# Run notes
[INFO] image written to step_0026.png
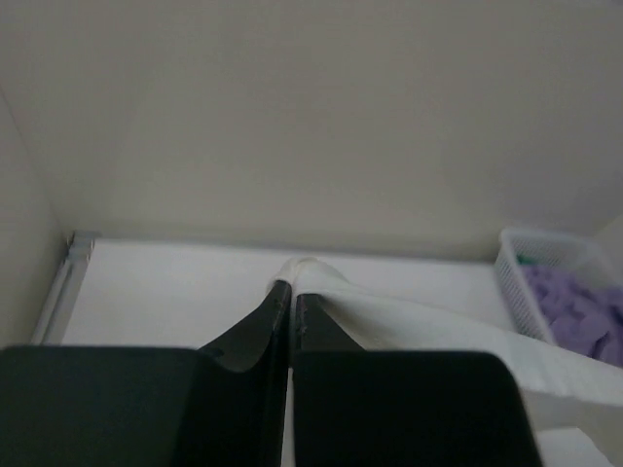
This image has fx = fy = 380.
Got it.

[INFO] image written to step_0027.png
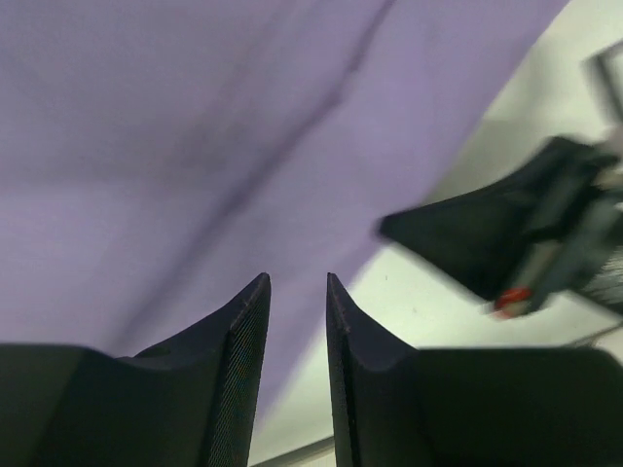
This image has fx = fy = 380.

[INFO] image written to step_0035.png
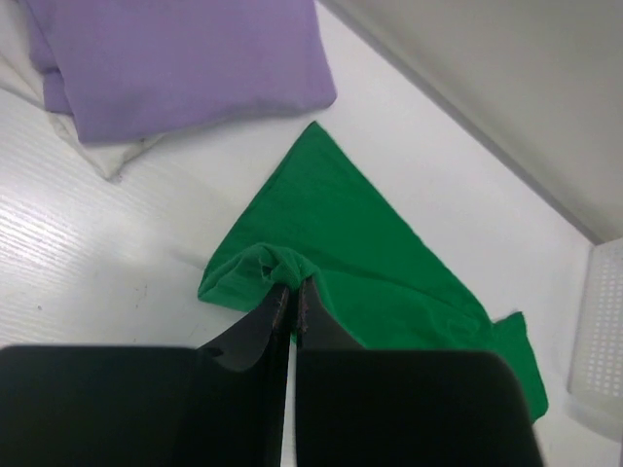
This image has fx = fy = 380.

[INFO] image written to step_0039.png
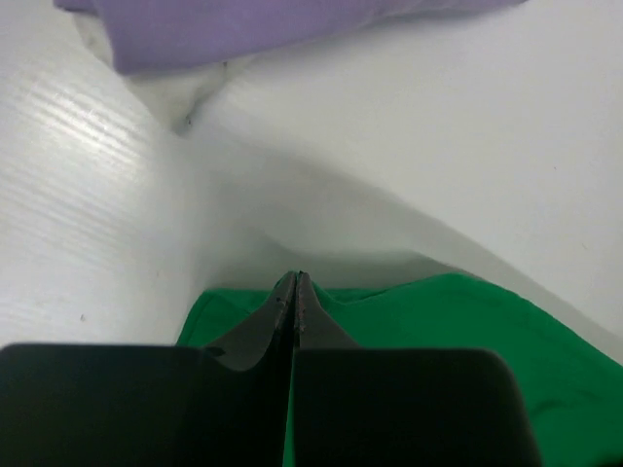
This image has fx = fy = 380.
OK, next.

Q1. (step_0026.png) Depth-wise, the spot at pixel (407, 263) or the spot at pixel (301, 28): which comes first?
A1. spot at pixel (301, 28)

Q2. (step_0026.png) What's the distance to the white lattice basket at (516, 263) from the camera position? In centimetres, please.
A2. 81.6

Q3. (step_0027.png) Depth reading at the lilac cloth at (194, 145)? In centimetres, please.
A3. 18.4

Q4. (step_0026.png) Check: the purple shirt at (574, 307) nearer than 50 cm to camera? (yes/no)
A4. no

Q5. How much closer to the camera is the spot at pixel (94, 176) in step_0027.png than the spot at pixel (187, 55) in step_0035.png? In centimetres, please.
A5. 12.6

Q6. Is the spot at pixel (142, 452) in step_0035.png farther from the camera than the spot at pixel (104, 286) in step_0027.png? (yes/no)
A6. no

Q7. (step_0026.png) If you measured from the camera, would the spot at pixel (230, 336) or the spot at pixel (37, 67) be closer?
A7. spot at pixel (230, 336)

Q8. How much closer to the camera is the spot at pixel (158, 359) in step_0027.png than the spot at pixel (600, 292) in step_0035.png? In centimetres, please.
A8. 57.3

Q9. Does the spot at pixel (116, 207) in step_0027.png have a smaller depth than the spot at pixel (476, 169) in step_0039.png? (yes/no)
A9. yes

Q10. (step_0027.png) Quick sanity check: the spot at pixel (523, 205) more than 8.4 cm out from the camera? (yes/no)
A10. yes

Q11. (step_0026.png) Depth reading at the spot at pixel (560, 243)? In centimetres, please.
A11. 88.6

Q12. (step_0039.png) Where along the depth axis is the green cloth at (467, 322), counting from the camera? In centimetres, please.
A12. 29.0

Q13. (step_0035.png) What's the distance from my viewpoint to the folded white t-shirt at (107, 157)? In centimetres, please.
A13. 28.3

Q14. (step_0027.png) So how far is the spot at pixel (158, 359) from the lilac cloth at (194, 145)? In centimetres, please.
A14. 13.7

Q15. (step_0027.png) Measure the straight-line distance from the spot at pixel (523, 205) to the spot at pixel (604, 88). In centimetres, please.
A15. 7.3

